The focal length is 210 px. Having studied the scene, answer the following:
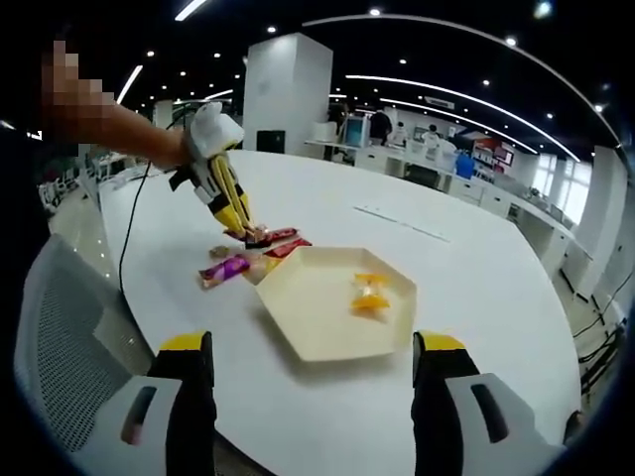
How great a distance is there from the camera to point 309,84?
2483mm

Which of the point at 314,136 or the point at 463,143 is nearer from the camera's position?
the point at 314,136

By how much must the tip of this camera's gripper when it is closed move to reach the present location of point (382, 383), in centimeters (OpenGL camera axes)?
(6.3, -9.7, -5.3)

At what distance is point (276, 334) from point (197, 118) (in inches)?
11.91

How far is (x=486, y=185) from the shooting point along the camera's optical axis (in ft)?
5.75

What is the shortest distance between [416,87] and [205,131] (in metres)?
6.26

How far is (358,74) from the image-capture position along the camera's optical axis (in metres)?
3.85

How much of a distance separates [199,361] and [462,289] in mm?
414

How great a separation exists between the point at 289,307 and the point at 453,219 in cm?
66.1

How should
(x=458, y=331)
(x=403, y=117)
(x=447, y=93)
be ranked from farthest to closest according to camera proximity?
(x=403, y=117)
(x=447, y=93)
(x=458, y=331)

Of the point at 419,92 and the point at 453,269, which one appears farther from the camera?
the point at 419,92

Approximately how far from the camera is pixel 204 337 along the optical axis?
9.1 centimetres

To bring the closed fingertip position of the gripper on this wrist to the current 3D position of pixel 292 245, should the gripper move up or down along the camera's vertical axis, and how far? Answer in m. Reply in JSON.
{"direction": "up", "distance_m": 0.049}

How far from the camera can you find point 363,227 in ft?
1.62

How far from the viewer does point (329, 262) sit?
34.6cm

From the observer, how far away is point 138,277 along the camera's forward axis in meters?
0.27

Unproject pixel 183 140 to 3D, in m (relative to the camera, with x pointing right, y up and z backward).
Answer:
(-0.198, 0.154, -0.244)

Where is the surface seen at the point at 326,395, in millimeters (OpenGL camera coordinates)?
(13, -154, -169)

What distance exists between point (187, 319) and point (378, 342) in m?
0.24

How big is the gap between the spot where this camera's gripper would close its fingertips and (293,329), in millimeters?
124

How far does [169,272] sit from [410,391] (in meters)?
0.39

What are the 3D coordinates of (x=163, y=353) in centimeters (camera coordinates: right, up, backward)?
(-7.2, -5.4, -7.1)

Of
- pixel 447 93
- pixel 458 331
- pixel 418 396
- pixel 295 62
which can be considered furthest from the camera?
pixel 447 93

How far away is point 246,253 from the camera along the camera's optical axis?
367 millimetres

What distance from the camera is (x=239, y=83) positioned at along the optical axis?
3017 millimetres

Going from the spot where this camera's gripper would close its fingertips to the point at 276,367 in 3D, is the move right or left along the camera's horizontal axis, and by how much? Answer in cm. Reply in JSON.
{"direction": "left", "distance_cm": 5.1}

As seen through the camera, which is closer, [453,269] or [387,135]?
[453,269]
